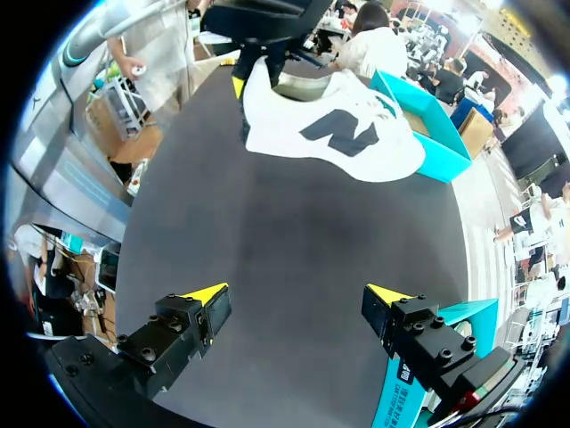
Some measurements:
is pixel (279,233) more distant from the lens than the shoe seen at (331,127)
Yep.
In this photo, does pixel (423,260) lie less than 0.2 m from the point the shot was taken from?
Nope.
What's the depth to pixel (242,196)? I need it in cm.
Approximately 38.5 cm.
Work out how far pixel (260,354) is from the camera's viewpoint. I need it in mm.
It's 280 mm away.
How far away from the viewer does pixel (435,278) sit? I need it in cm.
Somewhere near 37.6 cm.
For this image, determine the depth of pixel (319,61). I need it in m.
Looks like 0.135 m.
